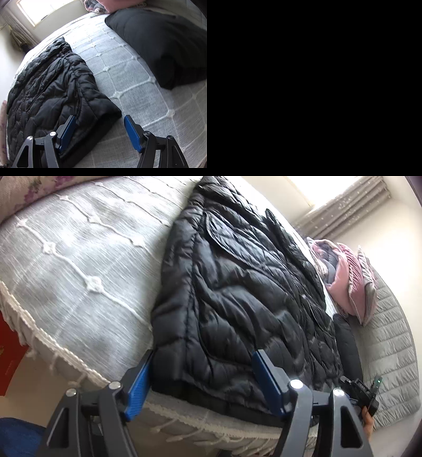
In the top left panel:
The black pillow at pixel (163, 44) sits 9 cm from the camera.
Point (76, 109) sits 15 cm from the camera.
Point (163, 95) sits 12 cm from the camera.
